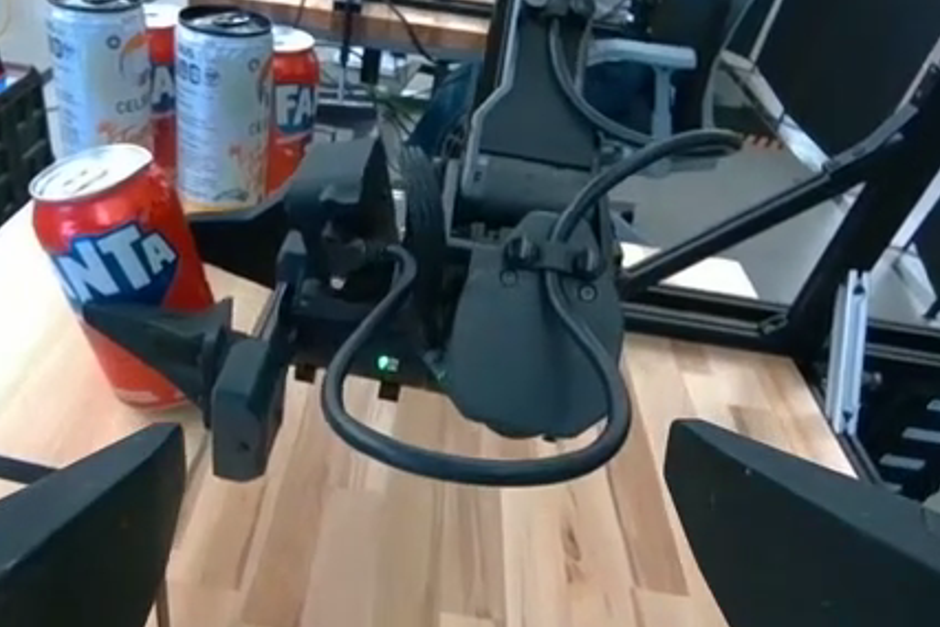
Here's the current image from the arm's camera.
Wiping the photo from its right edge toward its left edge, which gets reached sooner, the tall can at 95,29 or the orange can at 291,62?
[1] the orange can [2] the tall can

[1] the orange can

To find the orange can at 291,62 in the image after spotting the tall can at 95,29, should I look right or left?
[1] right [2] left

[1] right

